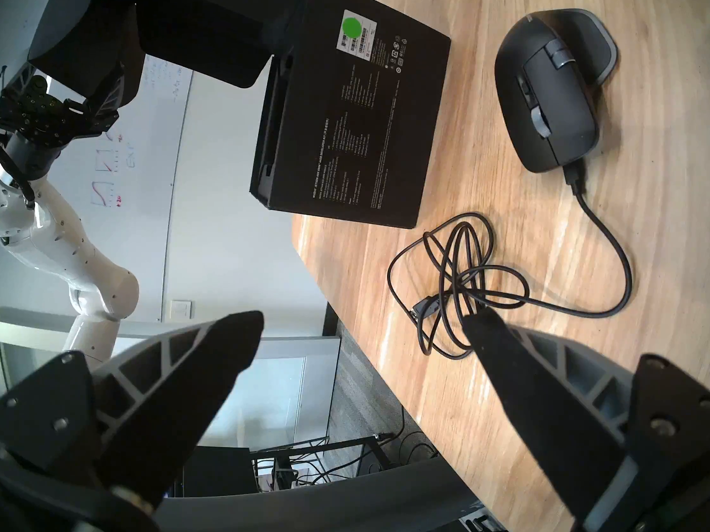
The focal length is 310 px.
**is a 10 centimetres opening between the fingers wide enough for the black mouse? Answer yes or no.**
yes

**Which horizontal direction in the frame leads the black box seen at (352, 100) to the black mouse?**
right

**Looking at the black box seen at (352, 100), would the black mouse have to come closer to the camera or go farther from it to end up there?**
farther

